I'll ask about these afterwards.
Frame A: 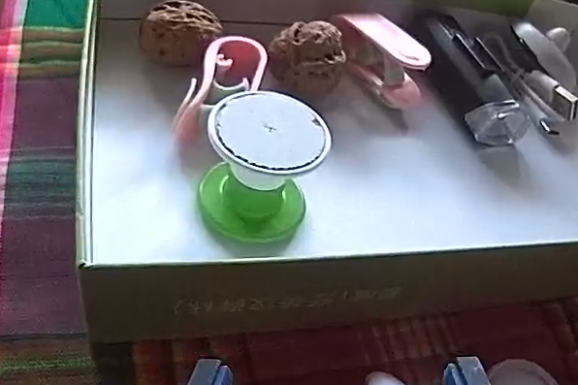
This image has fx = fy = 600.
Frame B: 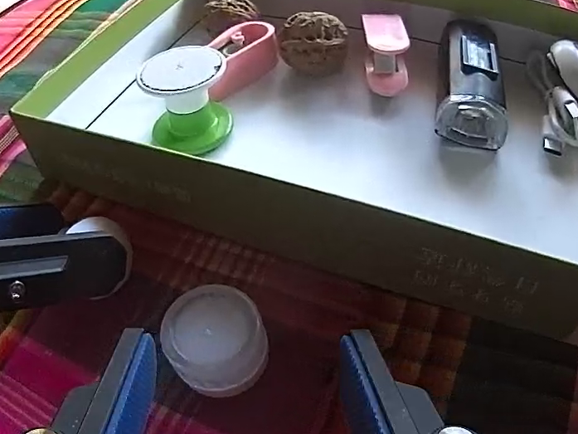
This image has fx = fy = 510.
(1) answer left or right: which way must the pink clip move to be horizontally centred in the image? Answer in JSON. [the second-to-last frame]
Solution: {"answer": "left"}
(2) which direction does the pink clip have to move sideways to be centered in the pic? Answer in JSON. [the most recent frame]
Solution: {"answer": "left"}
